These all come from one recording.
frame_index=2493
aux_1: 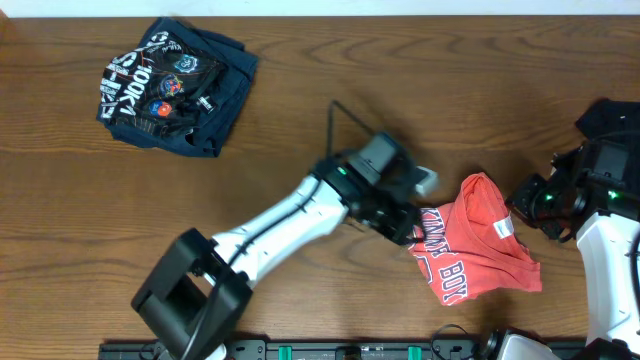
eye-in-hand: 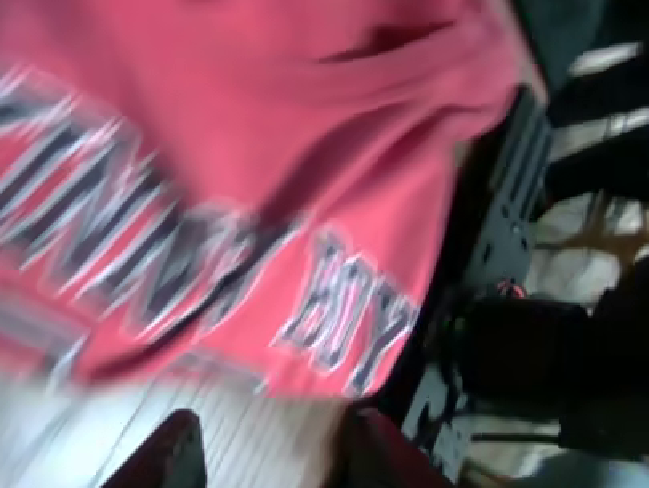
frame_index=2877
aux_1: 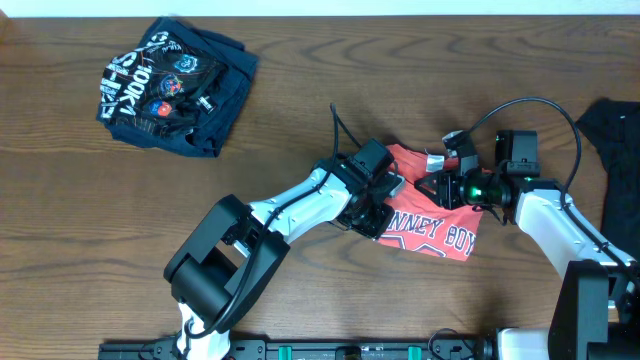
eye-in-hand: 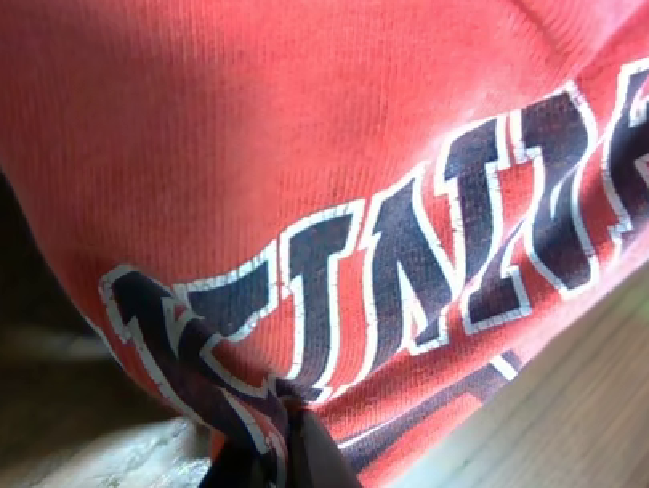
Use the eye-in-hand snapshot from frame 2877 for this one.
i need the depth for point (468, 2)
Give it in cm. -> approx. 9.6 centimeters
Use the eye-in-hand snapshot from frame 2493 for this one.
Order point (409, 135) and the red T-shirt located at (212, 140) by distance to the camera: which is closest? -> the red T-shirt located at (212, 140)
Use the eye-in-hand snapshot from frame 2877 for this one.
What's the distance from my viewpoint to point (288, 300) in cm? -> approx. 9.3 centimeters
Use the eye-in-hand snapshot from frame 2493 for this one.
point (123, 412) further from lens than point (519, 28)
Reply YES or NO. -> NO
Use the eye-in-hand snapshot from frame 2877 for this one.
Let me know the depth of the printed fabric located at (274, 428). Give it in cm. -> approx. 8.4 centimeters
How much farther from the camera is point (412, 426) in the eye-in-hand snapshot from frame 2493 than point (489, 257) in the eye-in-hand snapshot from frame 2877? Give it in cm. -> 16.1 centimeters
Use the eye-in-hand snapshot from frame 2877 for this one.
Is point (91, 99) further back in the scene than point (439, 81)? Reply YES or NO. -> NO
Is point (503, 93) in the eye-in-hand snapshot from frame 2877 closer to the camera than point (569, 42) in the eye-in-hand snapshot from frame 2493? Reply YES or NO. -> YES
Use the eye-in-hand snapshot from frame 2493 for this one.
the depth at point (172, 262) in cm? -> approx. 15.5 centimeters
